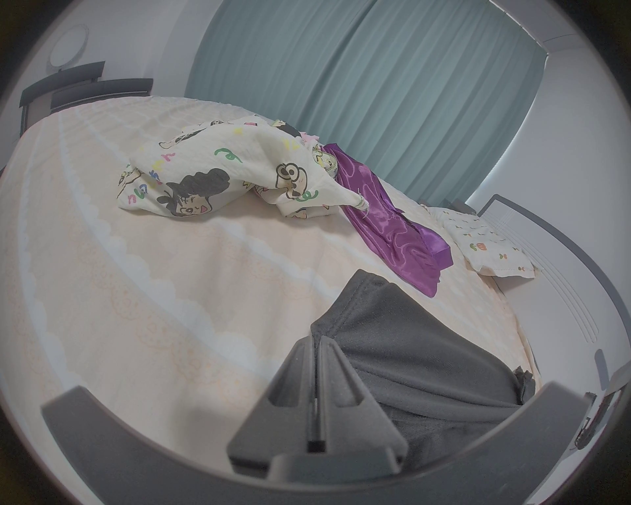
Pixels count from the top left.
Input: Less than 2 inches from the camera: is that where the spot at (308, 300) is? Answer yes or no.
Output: No
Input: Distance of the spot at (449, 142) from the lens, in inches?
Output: 39.4
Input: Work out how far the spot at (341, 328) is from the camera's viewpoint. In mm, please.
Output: 110
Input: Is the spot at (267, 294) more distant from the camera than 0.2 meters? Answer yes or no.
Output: No
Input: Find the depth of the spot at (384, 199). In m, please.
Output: 0.329
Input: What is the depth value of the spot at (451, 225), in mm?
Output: 741
